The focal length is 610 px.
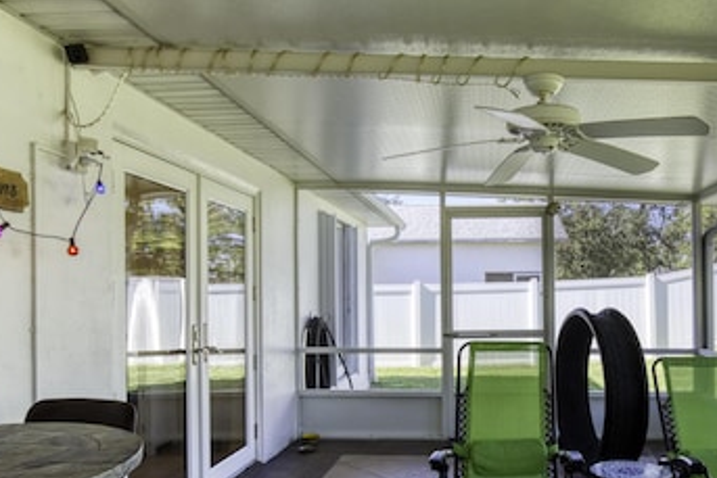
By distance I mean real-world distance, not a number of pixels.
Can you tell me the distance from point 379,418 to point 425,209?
2.32 metres

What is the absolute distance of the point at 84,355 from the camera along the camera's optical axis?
127 inches

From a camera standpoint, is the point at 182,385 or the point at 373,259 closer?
the point at 182,385

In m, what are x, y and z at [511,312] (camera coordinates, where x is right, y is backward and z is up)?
(1.61, -6.11, -0.77)

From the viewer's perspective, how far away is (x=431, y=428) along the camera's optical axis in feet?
20.2

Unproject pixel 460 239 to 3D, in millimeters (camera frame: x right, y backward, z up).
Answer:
(1094, -6253, -11)

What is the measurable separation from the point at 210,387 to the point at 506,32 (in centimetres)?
329

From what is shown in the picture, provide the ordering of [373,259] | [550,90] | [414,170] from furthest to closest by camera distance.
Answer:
[373,259] → [414,170] → [550,90]

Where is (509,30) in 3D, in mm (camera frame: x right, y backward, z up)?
(658, -2611, 885)

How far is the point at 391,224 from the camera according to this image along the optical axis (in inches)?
293

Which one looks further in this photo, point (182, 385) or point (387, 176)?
point (387, 176)

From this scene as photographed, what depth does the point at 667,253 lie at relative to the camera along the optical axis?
20.4 feet

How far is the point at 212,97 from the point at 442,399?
3.80 metres

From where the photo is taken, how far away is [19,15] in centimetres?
297

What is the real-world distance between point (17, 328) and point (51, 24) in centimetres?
132

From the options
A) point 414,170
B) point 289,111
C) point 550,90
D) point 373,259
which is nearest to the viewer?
point 550,90

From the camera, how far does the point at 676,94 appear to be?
10.7 feet

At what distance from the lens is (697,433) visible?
3.18 meters

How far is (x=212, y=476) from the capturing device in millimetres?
4620

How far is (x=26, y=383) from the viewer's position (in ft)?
9.40

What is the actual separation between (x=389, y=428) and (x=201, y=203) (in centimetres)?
308

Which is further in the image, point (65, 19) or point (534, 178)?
point (534, 178)

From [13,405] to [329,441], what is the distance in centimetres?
390
